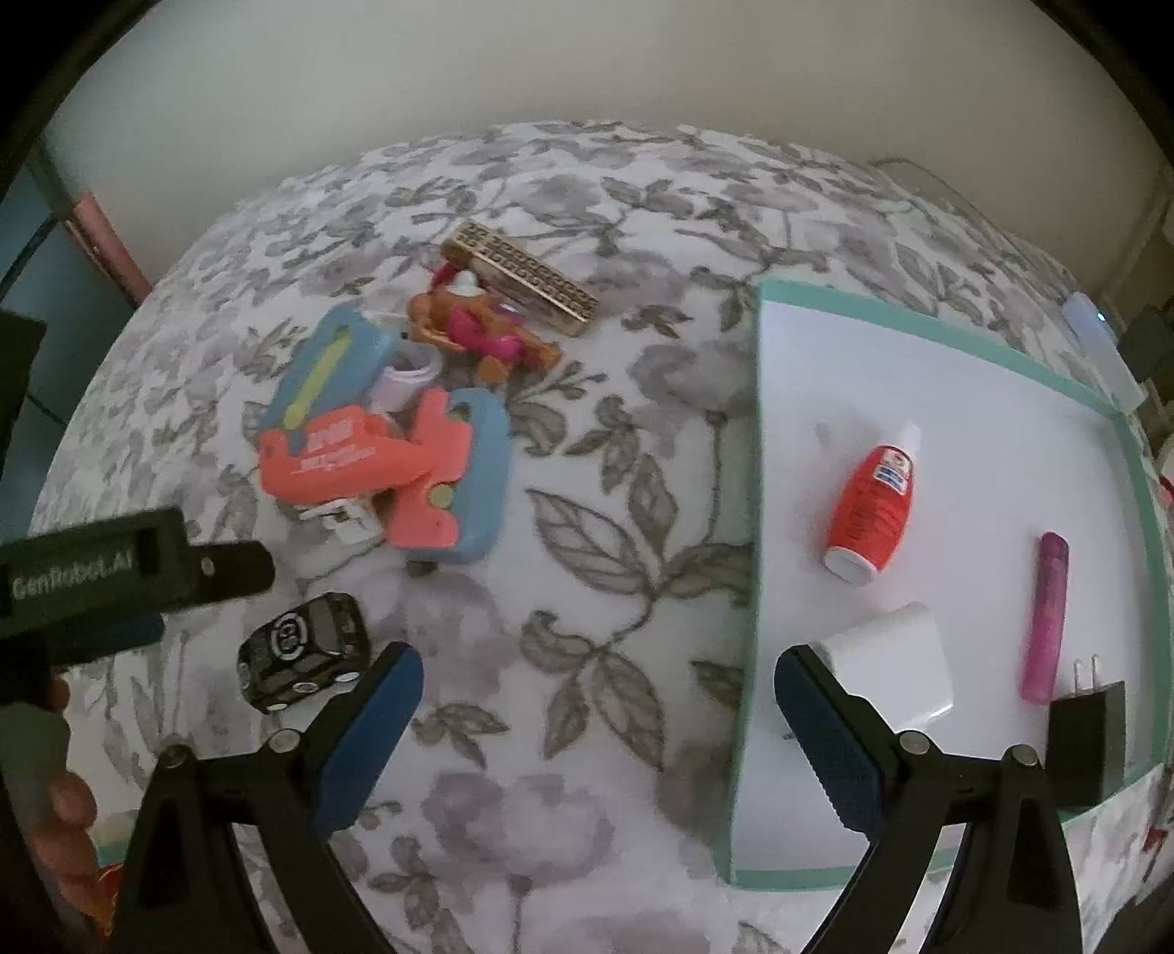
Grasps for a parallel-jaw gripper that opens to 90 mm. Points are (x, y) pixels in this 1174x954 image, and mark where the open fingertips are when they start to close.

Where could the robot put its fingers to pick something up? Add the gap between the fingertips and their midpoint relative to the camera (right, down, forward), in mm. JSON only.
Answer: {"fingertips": [[820, 466], [918, 528]], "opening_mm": 50, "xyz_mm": [109, -8, 154]}

